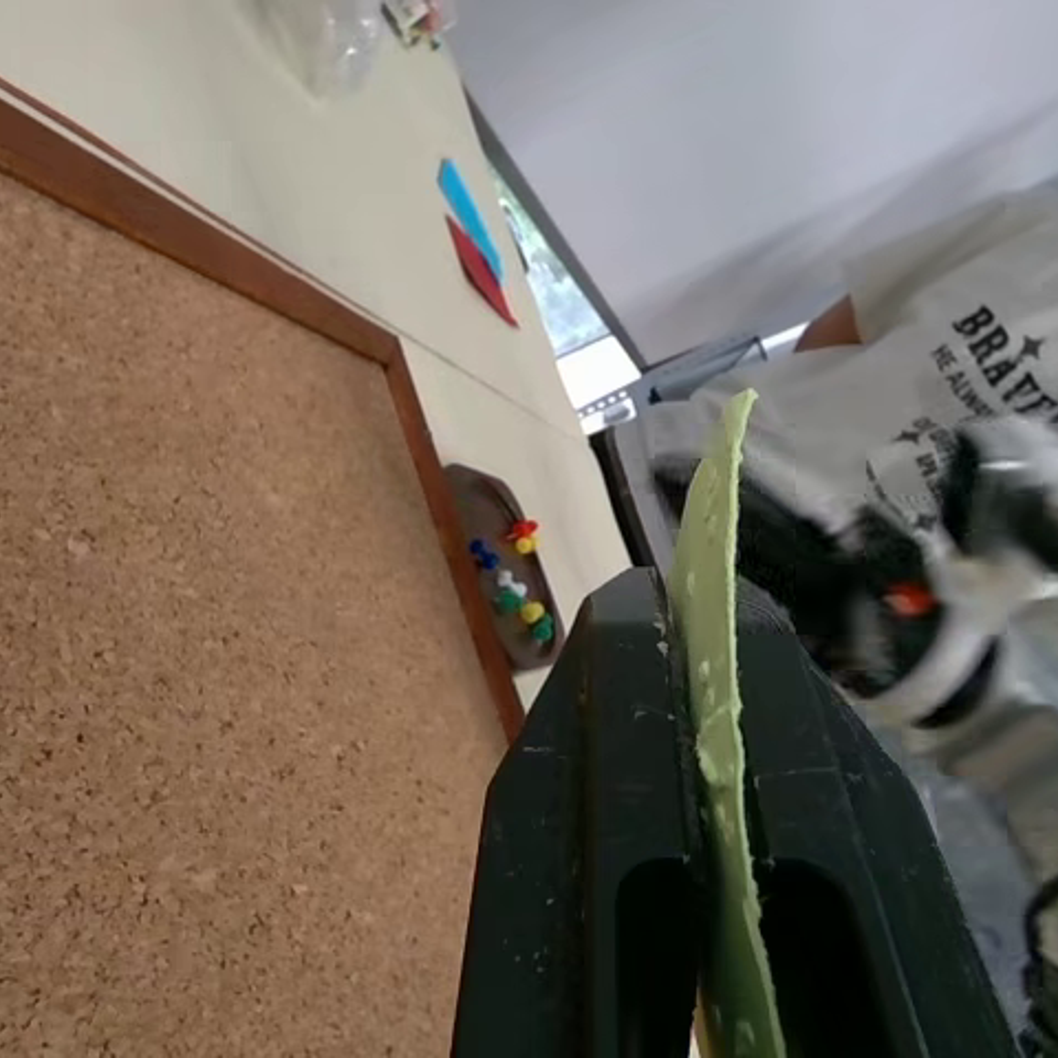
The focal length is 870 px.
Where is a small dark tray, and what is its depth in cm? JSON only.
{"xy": [488, 508], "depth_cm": 37.7}
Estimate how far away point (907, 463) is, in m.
0.866
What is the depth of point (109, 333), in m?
0.178
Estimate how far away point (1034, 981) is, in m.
0.349
